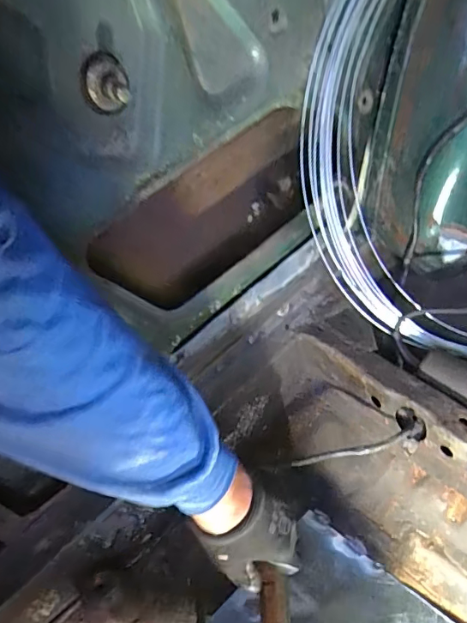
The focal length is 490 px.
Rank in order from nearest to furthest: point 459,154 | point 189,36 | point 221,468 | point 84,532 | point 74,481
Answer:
point 74,481, point 221,468, point 189,36, point 84,532, point 459,154

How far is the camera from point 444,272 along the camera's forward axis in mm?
698

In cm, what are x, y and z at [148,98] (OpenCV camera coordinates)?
(-5.7, -15.1, 48.5)

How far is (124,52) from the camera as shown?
46.6 cm

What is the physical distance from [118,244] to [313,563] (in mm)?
429

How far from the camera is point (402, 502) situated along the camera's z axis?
554 millimetres

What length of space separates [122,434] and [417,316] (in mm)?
407

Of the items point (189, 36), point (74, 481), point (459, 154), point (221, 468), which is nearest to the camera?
point (74, 481)

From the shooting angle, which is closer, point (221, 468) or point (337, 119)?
point (221, 468)

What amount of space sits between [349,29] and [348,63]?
0.034 metres

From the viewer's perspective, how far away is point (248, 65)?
53.3 centimetres

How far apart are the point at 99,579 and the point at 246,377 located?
11.68 inches

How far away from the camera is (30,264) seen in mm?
322

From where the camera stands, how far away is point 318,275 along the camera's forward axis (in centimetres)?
70.1

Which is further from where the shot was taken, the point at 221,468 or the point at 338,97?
the point at 338,97

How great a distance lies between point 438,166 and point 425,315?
0.173 metres

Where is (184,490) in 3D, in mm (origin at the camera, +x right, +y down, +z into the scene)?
(-38, 143, 378)

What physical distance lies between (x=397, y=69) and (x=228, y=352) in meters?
0.372

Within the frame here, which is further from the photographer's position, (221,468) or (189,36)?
(189,36)

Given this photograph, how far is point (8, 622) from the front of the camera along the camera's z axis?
0.505m

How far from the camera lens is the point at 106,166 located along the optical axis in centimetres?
48.0

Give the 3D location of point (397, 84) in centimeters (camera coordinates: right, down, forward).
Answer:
(19.7, -24.0, 64.3)

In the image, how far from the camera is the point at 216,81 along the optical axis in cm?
51.6
